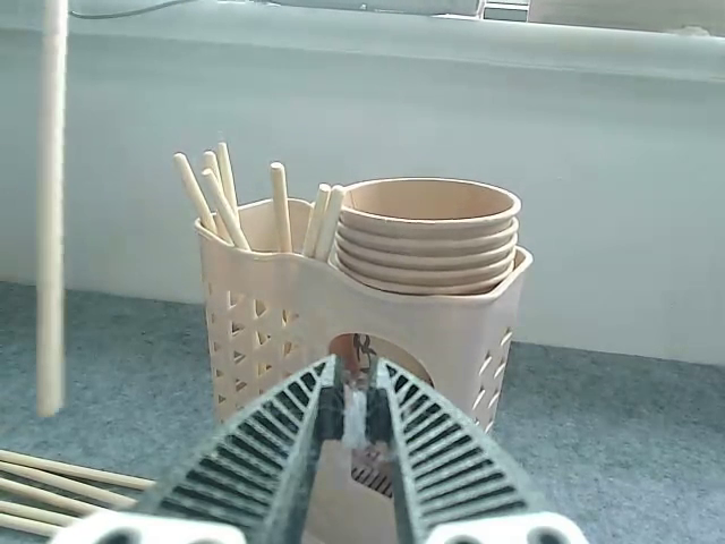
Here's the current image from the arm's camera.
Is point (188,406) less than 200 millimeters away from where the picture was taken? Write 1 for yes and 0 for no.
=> 0
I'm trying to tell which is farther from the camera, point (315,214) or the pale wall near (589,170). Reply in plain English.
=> The pale wall near (589,170), I'd say.
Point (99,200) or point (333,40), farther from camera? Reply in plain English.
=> The farther one is point (99,200).
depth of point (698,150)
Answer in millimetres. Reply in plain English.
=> Maybe 409 millimeters.
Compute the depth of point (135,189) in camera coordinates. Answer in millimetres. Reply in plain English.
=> It's about 491 millimeters away.
